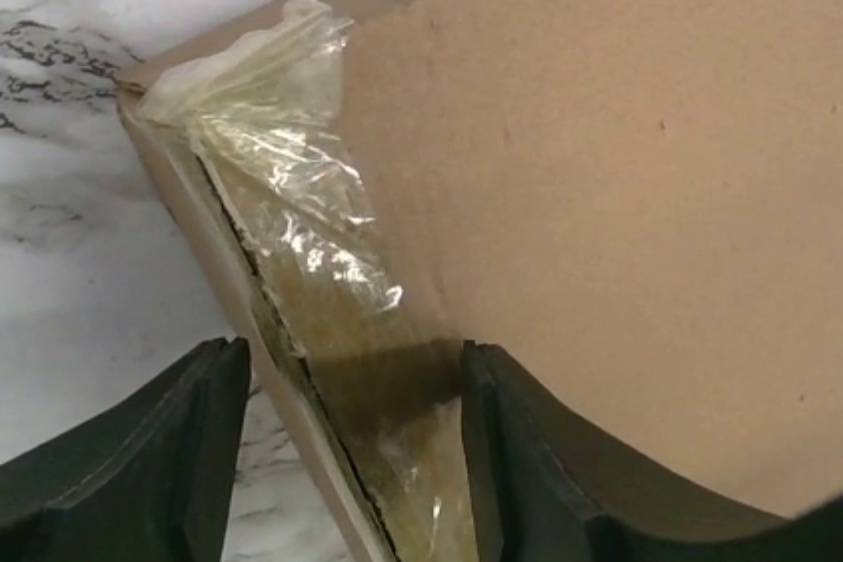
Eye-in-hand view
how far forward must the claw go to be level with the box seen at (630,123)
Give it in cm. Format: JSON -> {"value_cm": 4.0}
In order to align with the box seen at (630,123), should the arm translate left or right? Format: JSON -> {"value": "right"}
